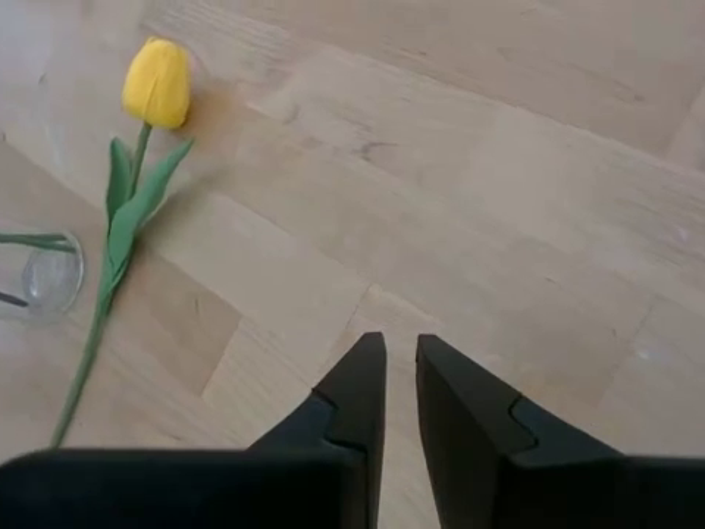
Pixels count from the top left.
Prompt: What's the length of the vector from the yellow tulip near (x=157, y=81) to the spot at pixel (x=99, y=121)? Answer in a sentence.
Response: That's roughly 0.083 metres.

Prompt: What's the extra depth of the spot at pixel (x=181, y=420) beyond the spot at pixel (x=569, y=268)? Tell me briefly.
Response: 0.058 metres.

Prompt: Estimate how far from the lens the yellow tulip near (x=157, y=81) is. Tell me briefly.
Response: Somewhere near 0.250 metres.

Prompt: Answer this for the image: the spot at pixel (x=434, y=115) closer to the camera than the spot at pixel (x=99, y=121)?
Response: yes

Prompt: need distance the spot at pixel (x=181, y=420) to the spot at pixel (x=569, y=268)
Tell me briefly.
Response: About 0.196 metres apart.

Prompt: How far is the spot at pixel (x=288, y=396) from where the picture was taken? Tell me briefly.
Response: Depth: 0.219 metres.

